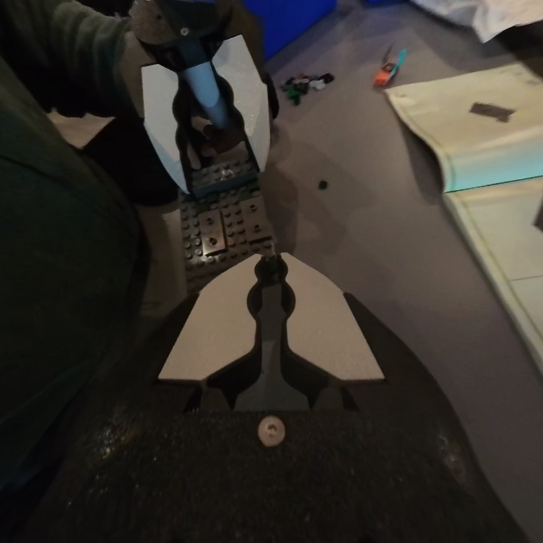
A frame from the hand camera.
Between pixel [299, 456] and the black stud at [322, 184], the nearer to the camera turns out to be pixel [299, 456].
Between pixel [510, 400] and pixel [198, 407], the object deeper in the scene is pixel [510, 400].
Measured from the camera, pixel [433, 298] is 19.5 cm away.
